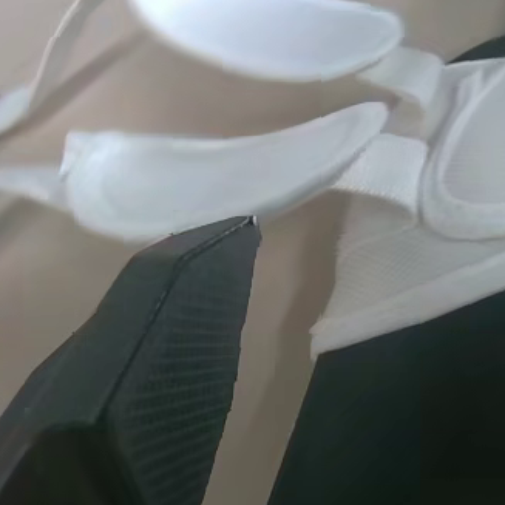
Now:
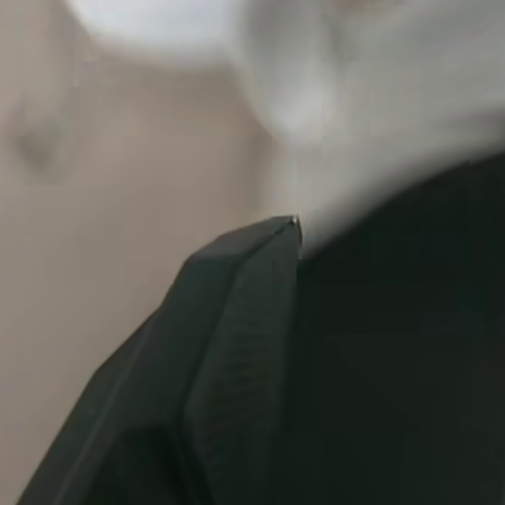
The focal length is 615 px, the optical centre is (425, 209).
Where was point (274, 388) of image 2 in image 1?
on the gripper
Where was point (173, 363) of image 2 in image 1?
on the gripper
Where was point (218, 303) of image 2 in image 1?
on the gripper
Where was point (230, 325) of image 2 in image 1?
on the gripper
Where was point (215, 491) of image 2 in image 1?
on the gripper
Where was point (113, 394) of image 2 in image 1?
on the gripper
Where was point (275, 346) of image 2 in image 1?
on the gripper
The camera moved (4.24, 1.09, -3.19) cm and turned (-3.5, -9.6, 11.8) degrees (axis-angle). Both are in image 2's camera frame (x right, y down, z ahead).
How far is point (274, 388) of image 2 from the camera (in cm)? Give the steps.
In image 1: it moves with the camera, so can't triangulate
Estimated depth ~ 7.9 cm
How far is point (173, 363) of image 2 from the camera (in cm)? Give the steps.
In image 1: it moves with the camera, so can't triangulate
Estimated depth ~ 6.0 cm
